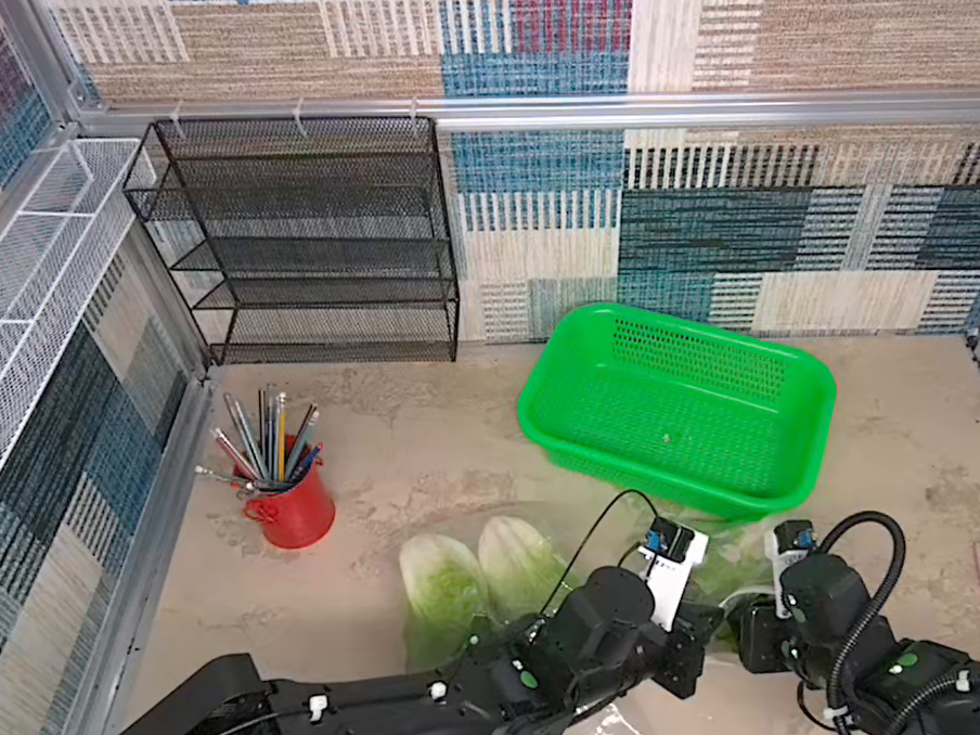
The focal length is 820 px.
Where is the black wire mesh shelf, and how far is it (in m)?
(286, 240), 1.114 m
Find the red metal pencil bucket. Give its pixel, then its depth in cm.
(295, 518), 103.9 cm
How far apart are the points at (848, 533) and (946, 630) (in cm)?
28.1
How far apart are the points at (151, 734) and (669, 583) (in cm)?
40.7
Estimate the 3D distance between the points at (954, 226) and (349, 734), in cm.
101.8
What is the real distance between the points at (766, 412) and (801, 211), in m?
0.274
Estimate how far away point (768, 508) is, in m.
0.947
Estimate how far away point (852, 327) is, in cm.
126.2
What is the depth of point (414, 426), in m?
1.146
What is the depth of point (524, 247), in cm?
113.5
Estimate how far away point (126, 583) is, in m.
1.044
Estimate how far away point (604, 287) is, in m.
1.193
